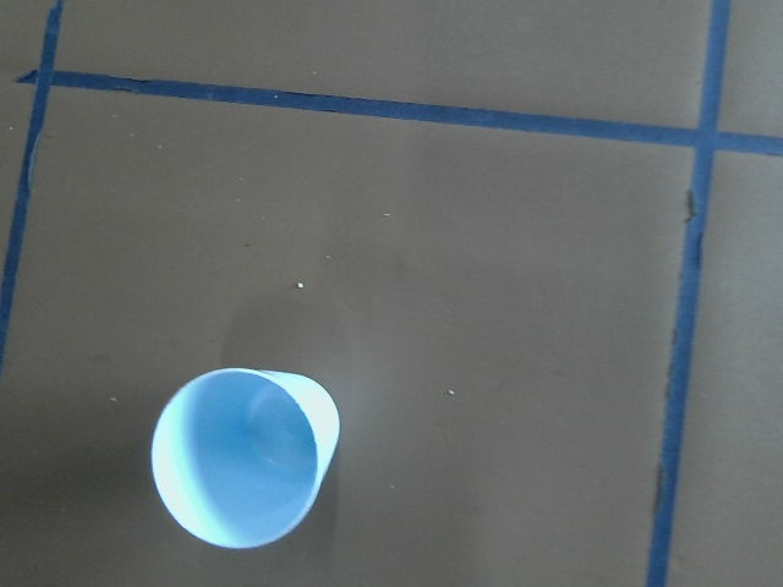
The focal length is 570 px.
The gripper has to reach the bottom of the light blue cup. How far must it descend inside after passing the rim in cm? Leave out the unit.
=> 8.1
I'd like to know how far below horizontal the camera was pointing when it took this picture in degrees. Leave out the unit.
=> 82
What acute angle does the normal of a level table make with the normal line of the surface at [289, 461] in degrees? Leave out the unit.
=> 5
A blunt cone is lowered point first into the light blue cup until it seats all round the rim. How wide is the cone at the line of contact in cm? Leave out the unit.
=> 7.1
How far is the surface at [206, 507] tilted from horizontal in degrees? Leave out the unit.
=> 84
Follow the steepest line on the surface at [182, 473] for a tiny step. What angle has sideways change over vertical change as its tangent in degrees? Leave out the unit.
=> 7
